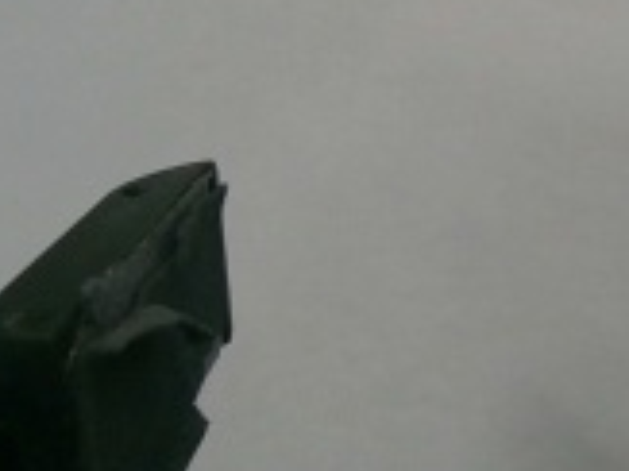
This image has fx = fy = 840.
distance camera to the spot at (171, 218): 9.0 centimeters.
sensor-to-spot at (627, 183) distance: 17.1 centimeters.
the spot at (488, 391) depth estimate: 15.4 centimeters.
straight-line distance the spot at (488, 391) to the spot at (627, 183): 5.5 centimeters.
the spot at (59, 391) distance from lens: 7.2 centimeters.
